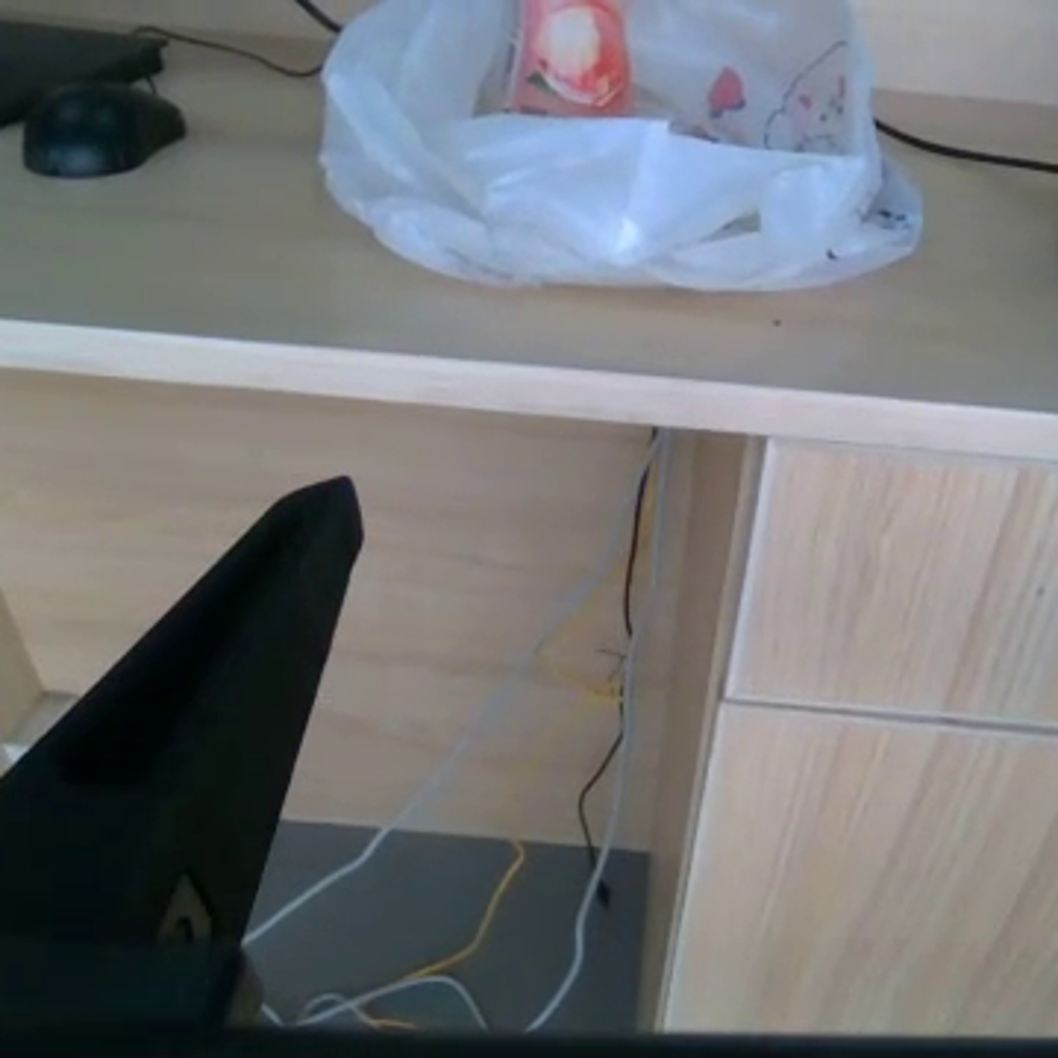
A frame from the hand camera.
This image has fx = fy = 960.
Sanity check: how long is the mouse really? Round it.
It's 3 inches long.

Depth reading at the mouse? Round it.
17 inches, roughly.

